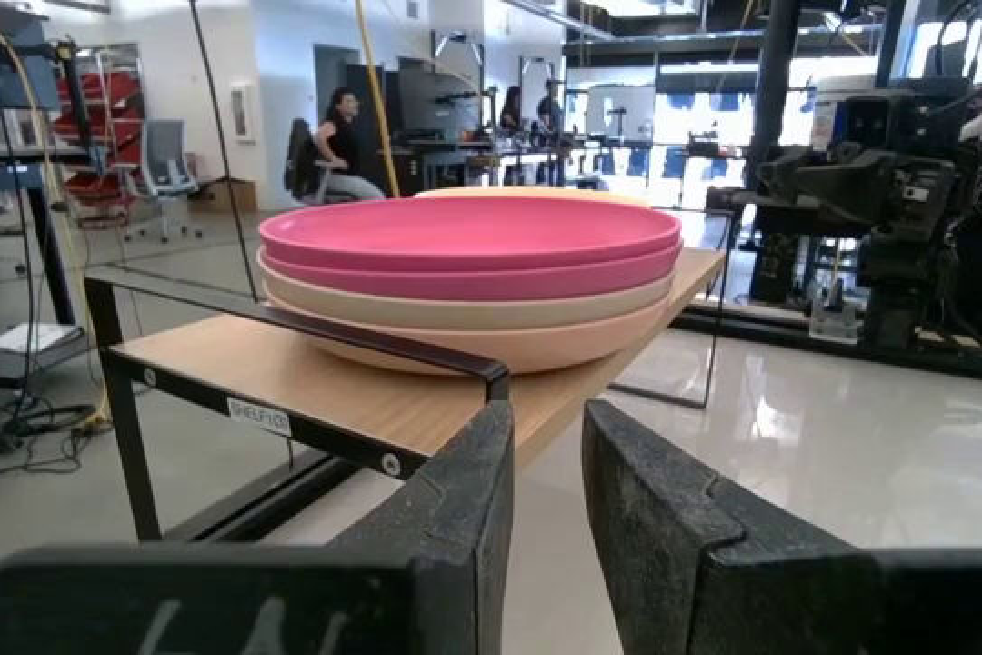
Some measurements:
How far to go forward till I'm level with the pink plate located at (x=591, y=279)?
A: 0.069 metres
B: 0.121 metres
B: 0.121 metres
The pink plate located at (x=591, y=279) sits on which side of the fingers, left or right?
A: right
B: left
A: right
